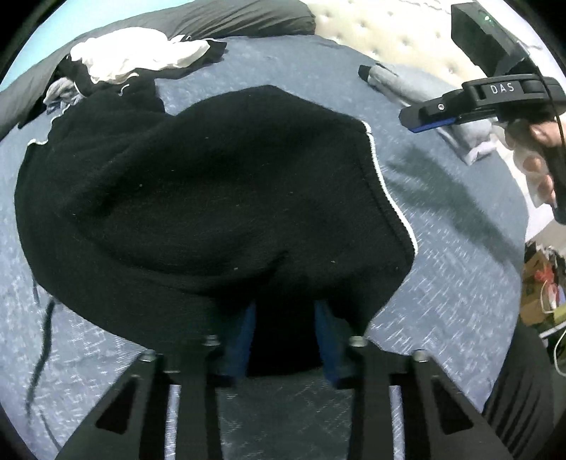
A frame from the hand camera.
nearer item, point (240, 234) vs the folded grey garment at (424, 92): Point (240, 234).
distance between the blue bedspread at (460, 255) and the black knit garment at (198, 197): 11 inches.
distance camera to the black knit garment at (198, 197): 5 inches.
